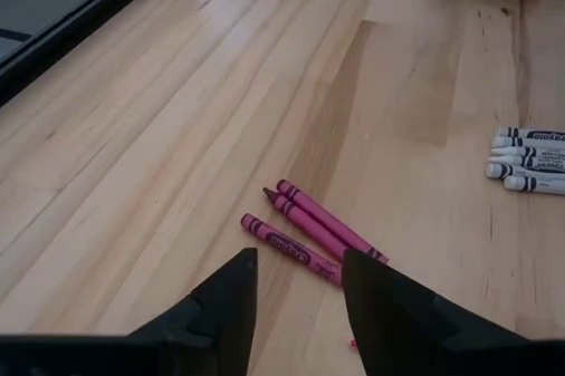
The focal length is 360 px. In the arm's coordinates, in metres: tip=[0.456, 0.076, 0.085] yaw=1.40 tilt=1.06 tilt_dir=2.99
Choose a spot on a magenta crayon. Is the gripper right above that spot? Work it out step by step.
Magenta crayon: at (318, 263)
Spot straight below the gripper: (298, 356)
Error right in the image ≈ 0.013 m
Error up in the image ≈ 0.046 m
Image right, in the arm's axes = (cos(yaw), sin(yaw)) = (cos(1.40), sin(1.40)) = (0.170, 0.985)
Image up, in the arm's axes = (-sin(yaw), cos(yaw)) = (-0.985, 0.170)
Move = error right × image right + error up × image up = 0.013 × (0.170, 0.985) + 0.046 × (-0.985, 0.170) = (-0.043, 0.021) m
New position = tip + move = (0.456, 0.076) + (-0.043, 0.021) = (0.413, 0.097) m
Length of the move = √((-0.043)² + 0.021²) = 0.048 m
Lined up (within 0.02 m)? 0.048 ≥ 0.02, so no
